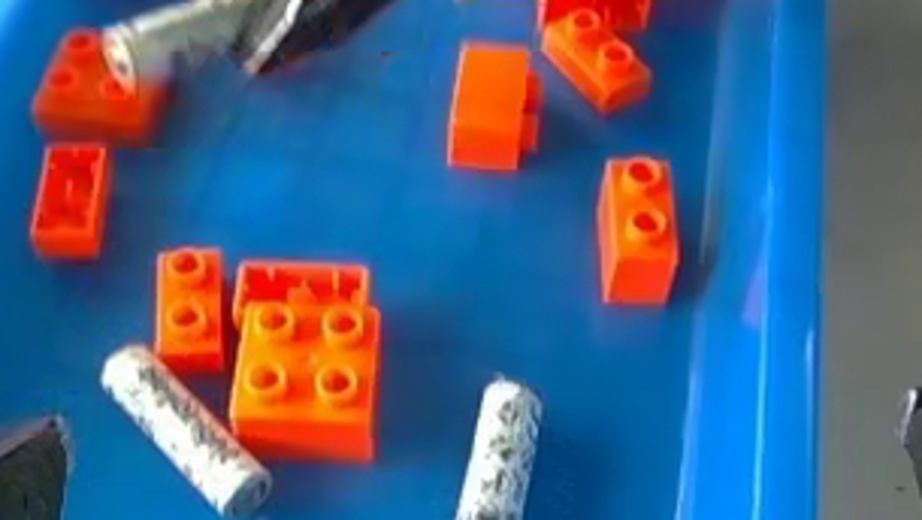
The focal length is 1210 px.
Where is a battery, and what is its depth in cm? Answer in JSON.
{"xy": [143, 388], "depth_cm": 26.2}
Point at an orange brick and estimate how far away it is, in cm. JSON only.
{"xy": [639, 201], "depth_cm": 27.5}
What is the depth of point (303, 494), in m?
0.259
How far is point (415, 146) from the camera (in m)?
0.309
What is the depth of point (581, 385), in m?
0.270
